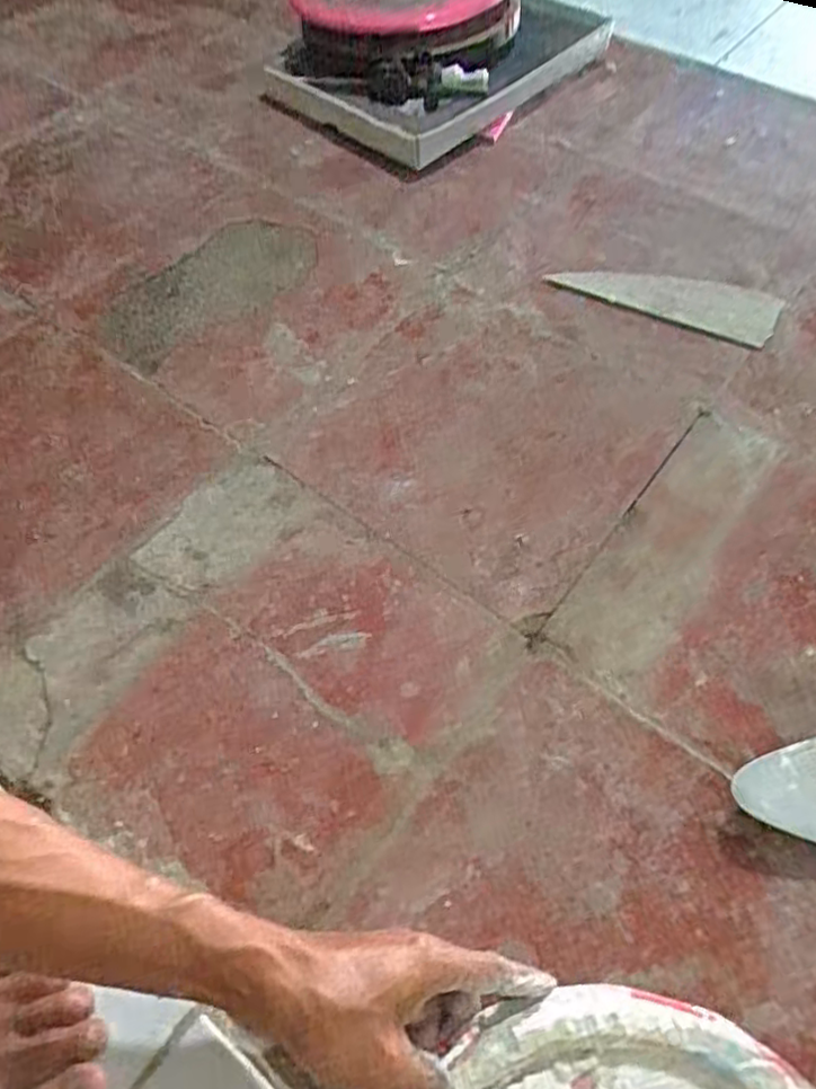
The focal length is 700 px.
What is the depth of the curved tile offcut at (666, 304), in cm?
74.1
